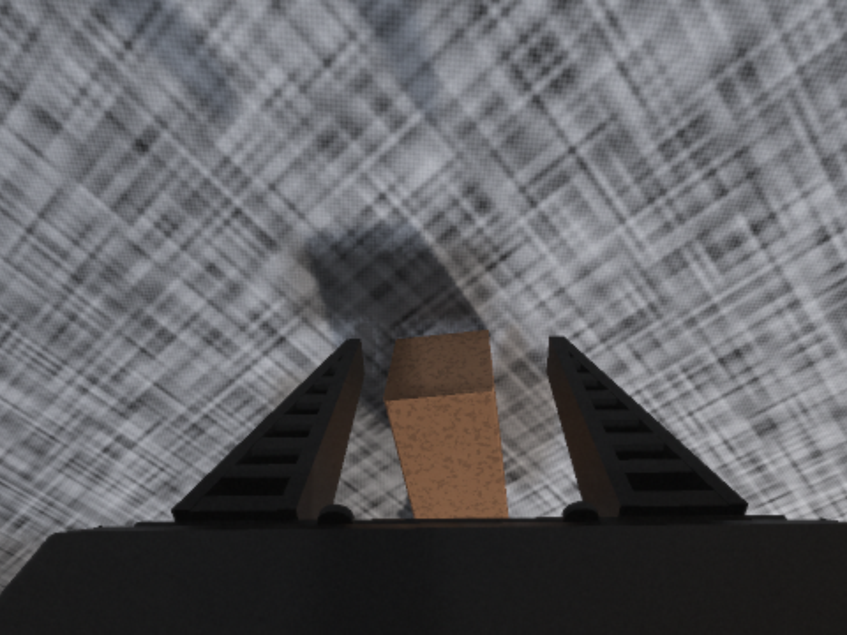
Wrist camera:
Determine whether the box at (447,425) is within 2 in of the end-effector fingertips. yes
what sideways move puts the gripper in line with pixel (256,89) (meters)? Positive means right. -0.058
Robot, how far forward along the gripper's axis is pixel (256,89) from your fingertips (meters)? 0.046
